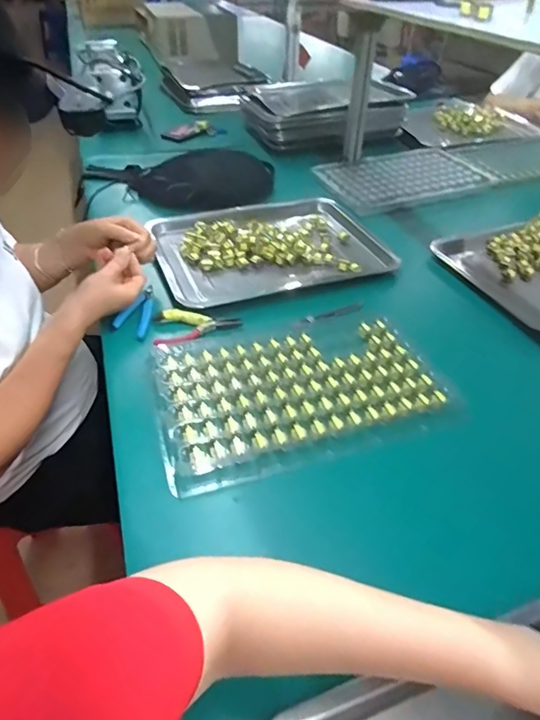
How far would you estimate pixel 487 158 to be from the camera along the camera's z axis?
1082 mm

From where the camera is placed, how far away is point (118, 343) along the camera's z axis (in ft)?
2.056

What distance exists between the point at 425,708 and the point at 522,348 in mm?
445

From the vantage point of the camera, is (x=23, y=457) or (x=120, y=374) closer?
(x=120, y=374)

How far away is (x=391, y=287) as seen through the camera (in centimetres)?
73.9

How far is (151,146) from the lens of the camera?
1182 millimetres

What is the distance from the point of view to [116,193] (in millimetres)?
917

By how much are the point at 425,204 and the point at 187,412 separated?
0.692 m

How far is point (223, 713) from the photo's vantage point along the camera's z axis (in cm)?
33.0

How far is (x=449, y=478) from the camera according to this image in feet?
1.706

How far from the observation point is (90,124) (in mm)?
507

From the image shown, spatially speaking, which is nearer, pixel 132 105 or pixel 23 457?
pixel 23 457

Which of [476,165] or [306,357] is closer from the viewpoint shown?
[306,357]

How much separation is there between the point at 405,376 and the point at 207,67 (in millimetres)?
1562

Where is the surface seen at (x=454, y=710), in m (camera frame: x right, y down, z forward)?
(0.133, 0.253, 0.342)

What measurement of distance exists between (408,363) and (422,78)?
125.0 centimetres

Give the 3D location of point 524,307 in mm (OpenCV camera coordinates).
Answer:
(376, -77, 701)

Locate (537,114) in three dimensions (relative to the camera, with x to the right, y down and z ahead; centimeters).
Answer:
(71.0, -65.3, 126.2)

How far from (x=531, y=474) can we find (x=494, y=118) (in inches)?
43.56

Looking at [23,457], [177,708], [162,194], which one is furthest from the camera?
[162,194]

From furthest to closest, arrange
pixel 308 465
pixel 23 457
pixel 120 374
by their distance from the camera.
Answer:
pixel 23 457 > pixel 120 374 > pixel 308 465

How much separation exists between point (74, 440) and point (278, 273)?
40.9cm

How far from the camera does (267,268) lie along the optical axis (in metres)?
0.781
